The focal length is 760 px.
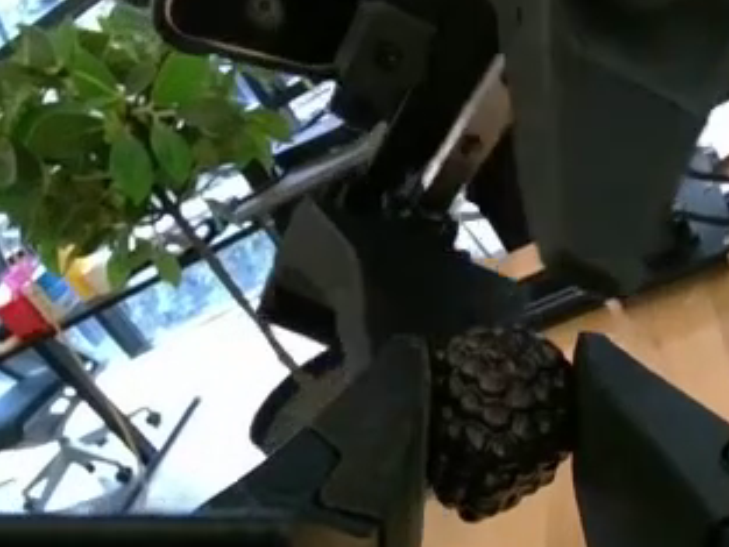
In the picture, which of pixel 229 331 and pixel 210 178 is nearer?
pixel 210 178

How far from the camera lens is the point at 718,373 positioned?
50.9cm

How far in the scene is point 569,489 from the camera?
506 mm

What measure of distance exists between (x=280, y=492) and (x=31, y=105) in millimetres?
465

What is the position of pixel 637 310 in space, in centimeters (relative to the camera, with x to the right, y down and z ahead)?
(23.2, 3.2, 62.6)

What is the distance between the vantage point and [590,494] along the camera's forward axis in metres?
0.088

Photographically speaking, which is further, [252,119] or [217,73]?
[252,119]

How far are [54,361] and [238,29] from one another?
10.366ft

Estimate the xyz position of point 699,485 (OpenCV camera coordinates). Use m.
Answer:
(0.029, 0.018, 0.063)

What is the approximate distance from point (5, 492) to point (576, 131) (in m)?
4.250

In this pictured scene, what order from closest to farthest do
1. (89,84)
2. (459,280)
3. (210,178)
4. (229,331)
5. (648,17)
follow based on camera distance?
(648,17), (459,280), (89,84), (210,178), (229,331)

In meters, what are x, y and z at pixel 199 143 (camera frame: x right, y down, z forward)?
(-0.105, -0.084, 0.493)

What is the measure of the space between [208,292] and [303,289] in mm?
3992

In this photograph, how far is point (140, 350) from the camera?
428.6 cm

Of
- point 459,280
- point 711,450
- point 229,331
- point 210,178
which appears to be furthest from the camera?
point 229,331

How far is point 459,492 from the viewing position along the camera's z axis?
10.2cm

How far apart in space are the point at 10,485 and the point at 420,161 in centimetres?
416.1

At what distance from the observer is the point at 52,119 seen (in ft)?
1.516

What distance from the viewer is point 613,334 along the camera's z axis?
619mm

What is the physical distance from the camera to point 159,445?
340.6 cm

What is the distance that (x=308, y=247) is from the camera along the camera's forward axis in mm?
188

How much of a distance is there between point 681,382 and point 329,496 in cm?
52.0

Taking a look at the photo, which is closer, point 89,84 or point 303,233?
point 303,233
